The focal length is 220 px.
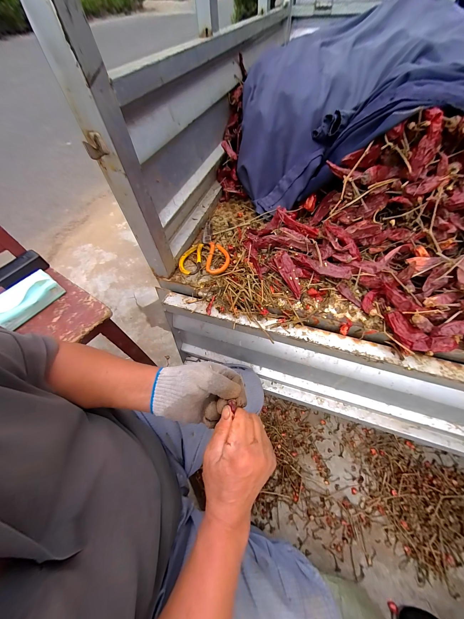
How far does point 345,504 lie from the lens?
681mm

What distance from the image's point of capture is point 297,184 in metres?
0.567

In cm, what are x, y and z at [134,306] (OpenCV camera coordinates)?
(-53.1, -1.6, 118.0)

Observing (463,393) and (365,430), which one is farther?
(365,430)

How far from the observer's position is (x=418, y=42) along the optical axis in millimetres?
475

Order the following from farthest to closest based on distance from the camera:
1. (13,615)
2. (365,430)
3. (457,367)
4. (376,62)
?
1. (365,430)
2. (376,62)
3. (457,367)
4. (13,615)

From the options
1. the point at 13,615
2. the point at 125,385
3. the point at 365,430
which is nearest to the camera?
the point at 13,615

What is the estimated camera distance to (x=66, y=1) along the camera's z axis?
0.192 meters

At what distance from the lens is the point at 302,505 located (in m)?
0.692

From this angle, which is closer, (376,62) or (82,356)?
(82,356)

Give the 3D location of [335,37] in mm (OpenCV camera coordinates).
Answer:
(295, -773, 616)

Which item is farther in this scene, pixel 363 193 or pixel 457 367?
pixel 363 193

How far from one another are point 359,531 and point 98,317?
976 mm

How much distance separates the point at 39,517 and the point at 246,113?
857 millimetres

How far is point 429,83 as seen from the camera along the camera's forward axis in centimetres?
39.0

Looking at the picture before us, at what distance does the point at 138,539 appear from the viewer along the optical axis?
26.5cm

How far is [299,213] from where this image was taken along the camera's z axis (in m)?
0.572

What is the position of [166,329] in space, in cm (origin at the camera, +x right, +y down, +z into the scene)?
(-32.5, 10.0, 107.3)

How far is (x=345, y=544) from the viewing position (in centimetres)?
63.6

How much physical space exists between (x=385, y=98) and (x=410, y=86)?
39 millimetres

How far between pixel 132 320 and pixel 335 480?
1080 mm

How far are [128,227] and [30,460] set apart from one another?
1.745 metres

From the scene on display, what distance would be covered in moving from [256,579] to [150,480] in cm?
21.2
